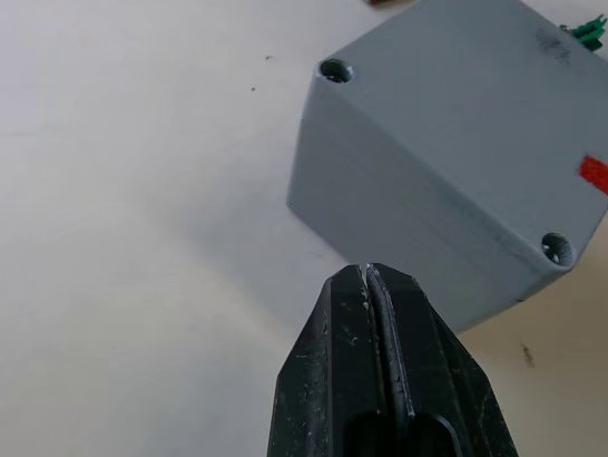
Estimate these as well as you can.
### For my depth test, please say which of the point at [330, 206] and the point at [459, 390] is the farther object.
The point at [330, 206].

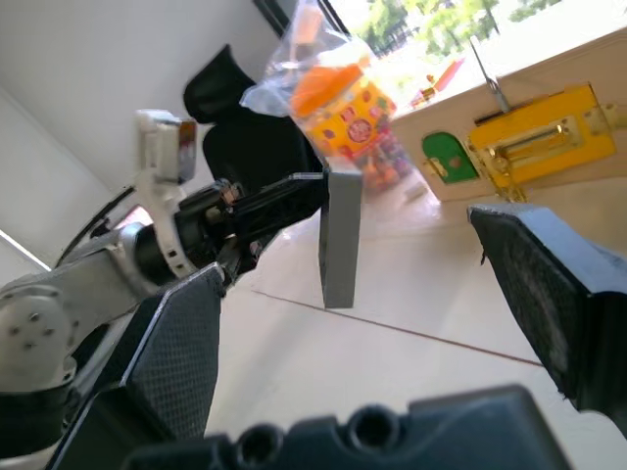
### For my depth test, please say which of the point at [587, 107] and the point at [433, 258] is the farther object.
The point at [433, 258].

